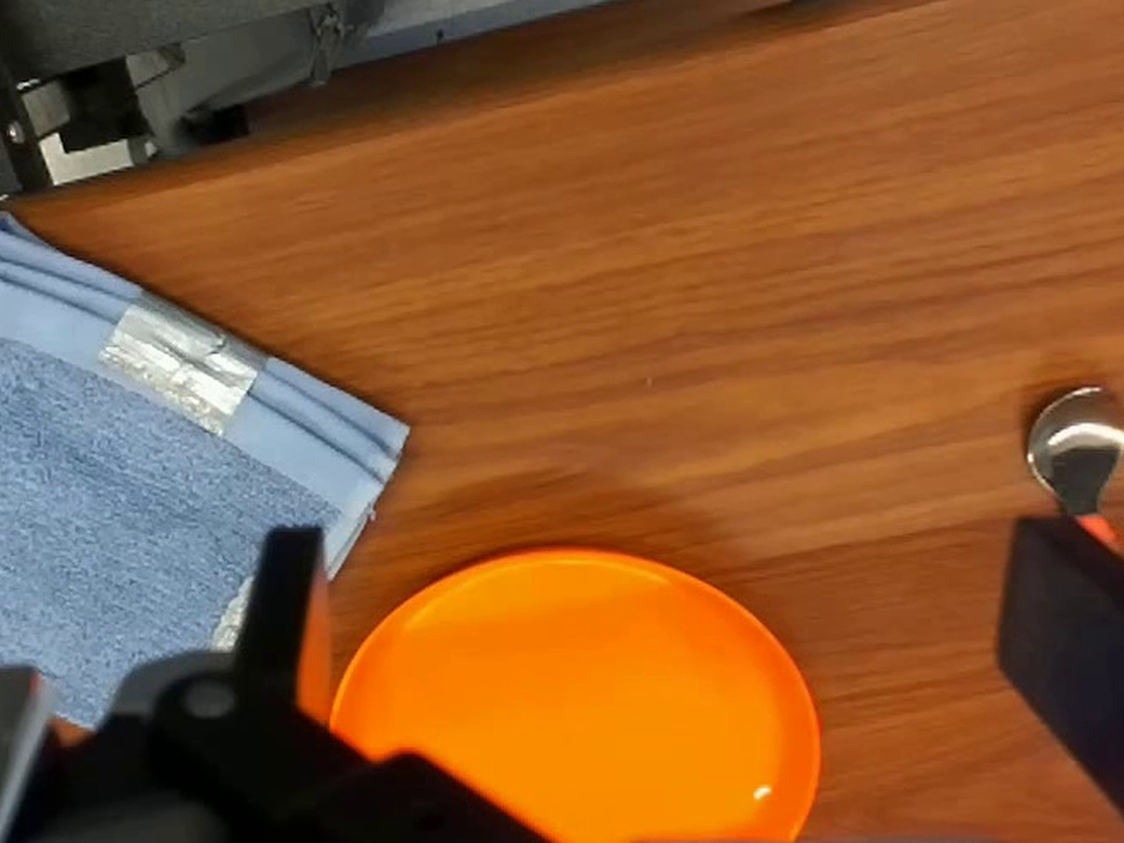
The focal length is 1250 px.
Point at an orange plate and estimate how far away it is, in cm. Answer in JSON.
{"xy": [581, 695], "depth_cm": 48.1}
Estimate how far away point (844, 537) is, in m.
0.45
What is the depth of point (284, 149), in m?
0.41
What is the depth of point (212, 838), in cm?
11.0
